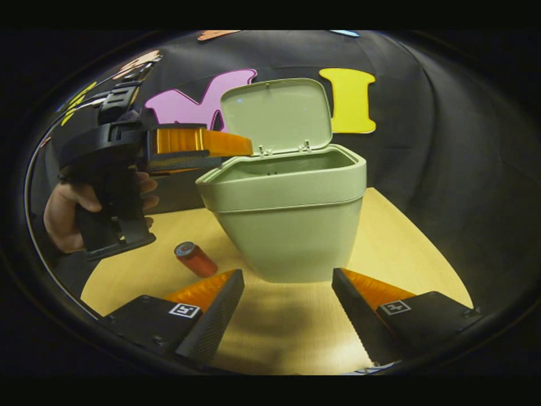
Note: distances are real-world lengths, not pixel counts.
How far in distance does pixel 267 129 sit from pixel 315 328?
435 mm

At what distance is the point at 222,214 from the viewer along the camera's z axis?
0.21 metres

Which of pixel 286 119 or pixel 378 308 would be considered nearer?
pixel 378 308

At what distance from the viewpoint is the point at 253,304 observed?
0.28 meters

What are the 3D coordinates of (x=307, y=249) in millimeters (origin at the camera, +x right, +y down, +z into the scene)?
(52, 74, 230)

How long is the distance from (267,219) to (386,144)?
0.55 m

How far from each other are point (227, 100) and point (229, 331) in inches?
19.91

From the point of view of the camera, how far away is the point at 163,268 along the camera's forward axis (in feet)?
1.34

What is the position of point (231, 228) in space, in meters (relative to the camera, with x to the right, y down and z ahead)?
(-0.052, 0.037, 0.221)

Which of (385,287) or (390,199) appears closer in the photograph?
(385,287)

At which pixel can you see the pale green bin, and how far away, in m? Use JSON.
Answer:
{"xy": [290, 225], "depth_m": 0.204}

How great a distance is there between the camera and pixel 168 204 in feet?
2.32

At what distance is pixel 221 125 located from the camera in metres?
0.45

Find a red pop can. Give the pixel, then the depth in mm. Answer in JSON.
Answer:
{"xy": [195, 258], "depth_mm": 323}

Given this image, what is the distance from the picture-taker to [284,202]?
185 mm

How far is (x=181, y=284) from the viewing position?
0.35 meters

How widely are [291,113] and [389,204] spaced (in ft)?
1.59

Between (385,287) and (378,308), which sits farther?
(385,287)

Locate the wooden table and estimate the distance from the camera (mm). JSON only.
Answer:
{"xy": [408, 254], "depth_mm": 292}

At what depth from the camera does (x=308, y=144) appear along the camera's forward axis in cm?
32.3
